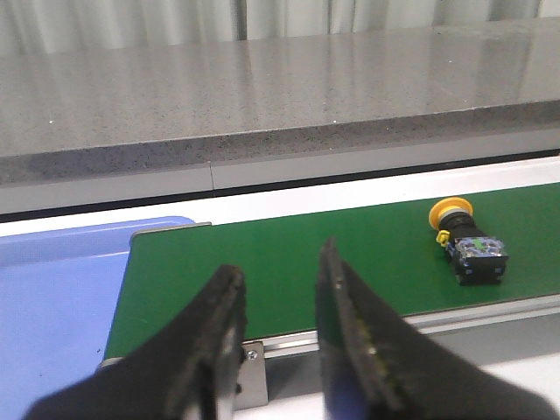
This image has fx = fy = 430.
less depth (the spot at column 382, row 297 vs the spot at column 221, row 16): The spot at column 382, row 297.
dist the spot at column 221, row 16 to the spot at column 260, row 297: 87.3 centimetres.
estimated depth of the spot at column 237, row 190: 60.3 centimetres.
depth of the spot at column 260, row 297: 33.7 centimetres.
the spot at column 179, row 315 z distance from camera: 8.4 centimetres.
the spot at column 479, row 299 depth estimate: 32.7 centimetres.
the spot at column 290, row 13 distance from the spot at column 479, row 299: 89.0 centimetres.
